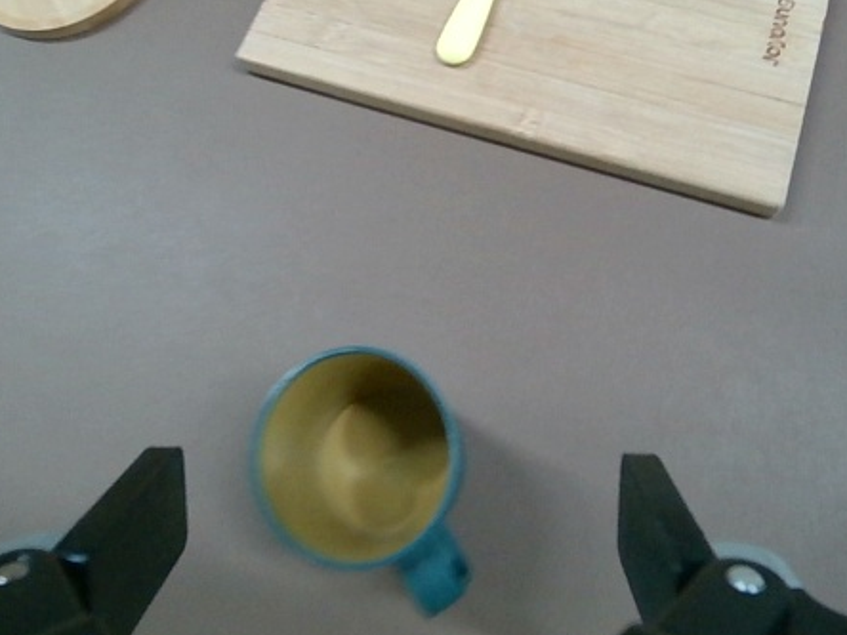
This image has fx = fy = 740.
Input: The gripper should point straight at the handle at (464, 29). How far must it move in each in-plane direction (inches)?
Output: right 0.7 / up 5.8
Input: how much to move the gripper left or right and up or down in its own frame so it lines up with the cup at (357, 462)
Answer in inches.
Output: left 1.5 / down 3.3
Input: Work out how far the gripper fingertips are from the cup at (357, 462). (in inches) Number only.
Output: 8.9
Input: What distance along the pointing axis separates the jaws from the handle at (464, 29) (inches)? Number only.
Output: 11.3
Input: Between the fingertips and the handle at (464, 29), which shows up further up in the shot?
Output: the handle at (464, 29)
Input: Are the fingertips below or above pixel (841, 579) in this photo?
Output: above
